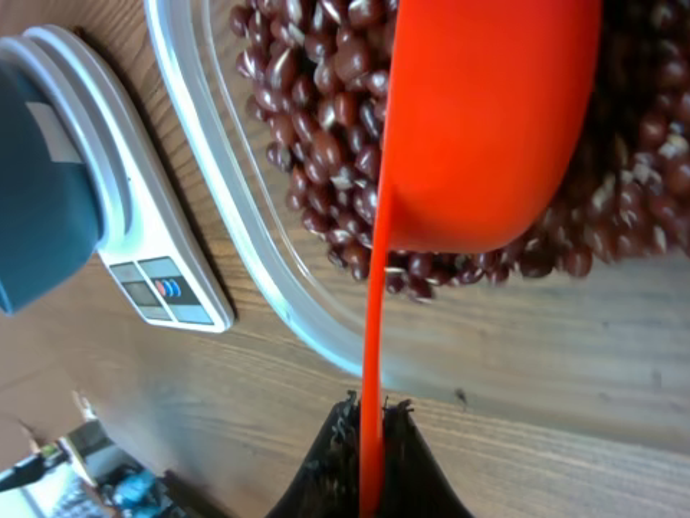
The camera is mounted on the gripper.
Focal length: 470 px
In the comparison between point column 626, row 241 and point column 232, row 409, the closer to the camera is point column 626, row 241.
The z-distance from the camera to point column 549, row 297 is 15.1 centimetres.
Between point column 534, row 285 and point column 335, row 143, the one that lies farther from the camera is point column 534, row 285.
Weighing point column 654, row 491 against point column 134, row 65 for camera distance, the nearer is point column 654, row 491.
A straight line from point column 335, row 143 to point column 232, row 409 would be 36.3 centimetres long.
